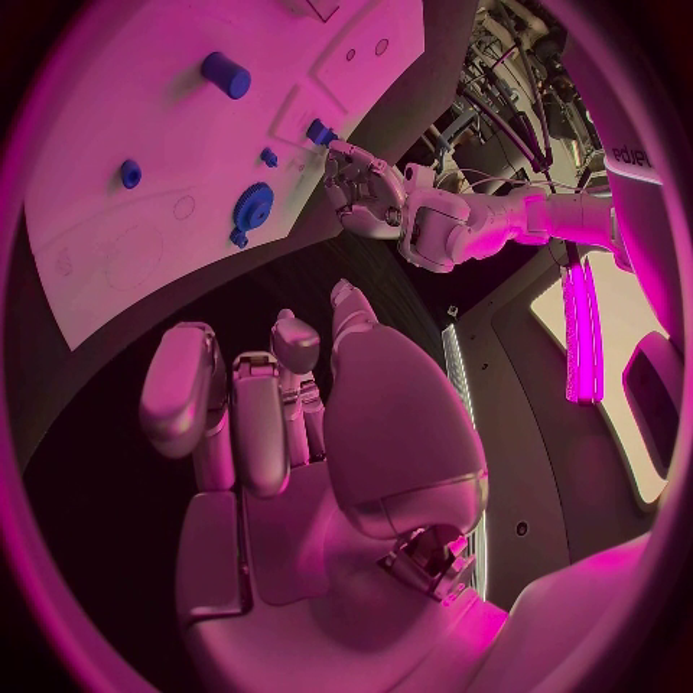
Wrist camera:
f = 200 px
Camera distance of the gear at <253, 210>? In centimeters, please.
Somewhere near 20.7cm.
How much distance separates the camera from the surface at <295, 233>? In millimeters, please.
Looks like 424mm.
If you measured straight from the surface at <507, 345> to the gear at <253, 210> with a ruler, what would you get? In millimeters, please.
~2383mm
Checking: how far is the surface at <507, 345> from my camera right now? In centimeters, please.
Roughly 164.3cm from the viewpoint.
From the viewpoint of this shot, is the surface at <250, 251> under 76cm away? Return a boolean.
True
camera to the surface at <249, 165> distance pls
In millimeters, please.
Maybe 163mm.
